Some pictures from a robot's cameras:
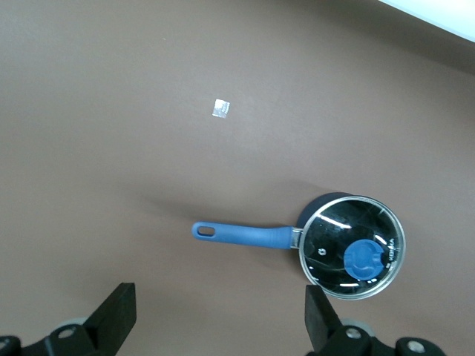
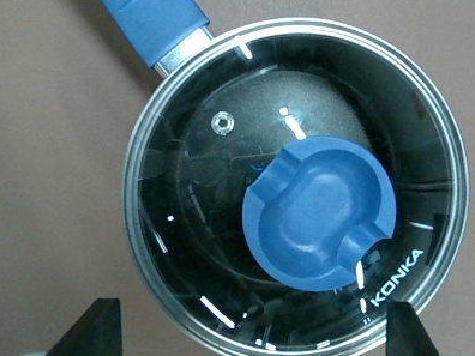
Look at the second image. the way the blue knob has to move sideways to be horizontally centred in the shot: left.
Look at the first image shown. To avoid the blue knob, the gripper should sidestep left.
